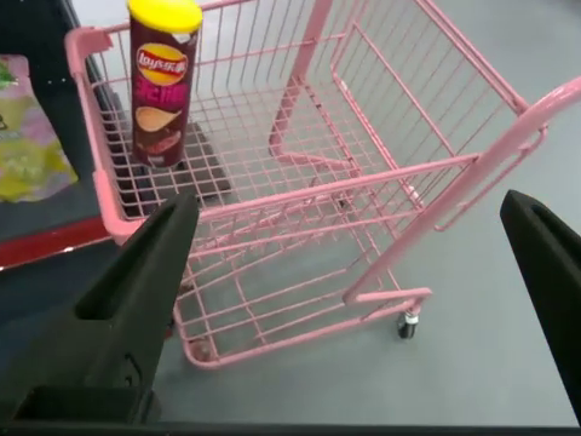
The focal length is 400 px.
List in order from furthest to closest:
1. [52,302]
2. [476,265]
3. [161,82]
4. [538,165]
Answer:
1. [538,165]
2. [476,265]
3. [52,302]
4. [161,82]

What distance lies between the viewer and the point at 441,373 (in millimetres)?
989

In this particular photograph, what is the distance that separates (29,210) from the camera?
60.6 centimetres

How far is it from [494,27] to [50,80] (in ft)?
6.58

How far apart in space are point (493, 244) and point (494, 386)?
41.4 cm

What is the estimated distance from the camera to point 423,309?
1.07 meters

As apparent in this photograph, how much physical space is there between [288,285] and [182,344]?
29.7 centimetres

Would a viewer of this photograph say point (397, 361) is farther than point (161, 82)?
Yes

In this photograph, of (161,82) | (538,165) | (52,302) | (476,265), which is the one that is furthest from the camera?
(538,165)

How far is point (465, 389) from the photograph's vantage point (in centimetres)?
97.5

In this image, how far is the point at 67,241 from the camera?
0.61 metres

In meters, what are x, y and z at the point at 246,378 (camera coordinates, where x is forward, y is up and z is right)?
(0.966, -0.383, -0.102)

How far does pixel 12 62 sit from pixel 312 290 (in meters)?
0.79

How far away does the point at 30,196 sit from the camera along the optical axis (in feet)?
1.99

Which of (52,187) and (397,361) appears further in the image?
(397,361)

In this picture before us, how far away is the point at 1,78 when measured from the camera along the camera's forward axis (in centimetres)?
49.5

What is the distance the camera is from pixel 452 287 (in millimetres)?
1108

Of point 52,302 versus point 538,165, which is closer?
point 52,302

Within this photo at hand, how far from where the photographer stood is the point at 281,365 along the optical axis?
0.99 metres

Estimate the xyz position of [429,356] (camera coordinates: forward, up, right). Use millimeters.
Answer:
(1009, -357, 358)

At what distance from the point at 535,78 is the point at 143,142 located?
190.2 cm

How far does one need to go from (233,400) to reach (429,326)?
1.747ft

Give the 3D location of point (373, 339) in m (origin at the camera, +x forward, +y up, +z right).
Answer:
(1.026, -0.316, 0.217)
